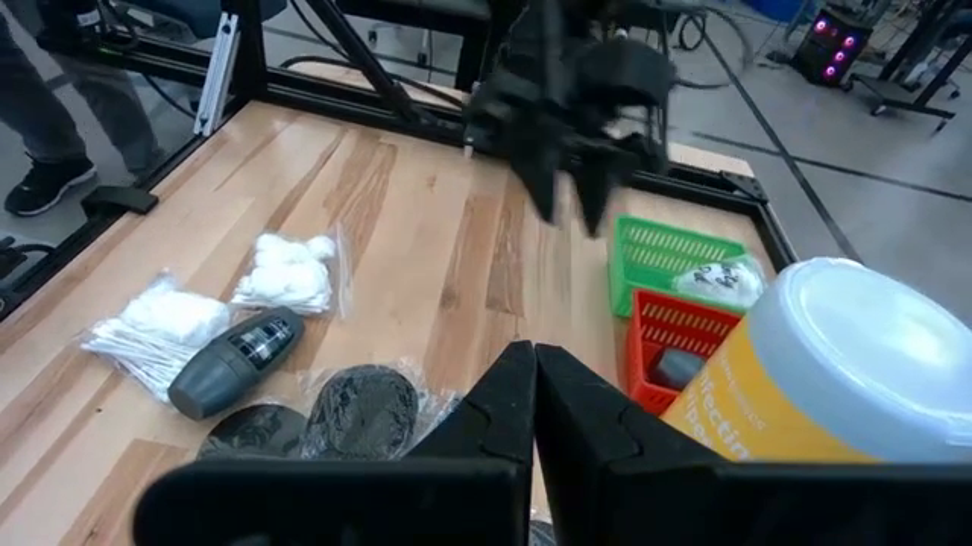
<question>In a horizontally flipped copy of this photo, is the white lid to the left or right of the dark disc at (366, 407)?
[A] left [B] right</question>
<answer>A</answer>
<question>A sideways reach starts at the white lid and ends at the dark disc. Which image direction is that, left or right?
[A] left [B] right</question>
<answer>A</answer>
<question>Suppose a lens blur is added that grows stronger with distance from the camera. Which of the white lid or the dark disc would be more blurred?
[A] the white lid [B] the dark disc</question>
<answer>B</answer>
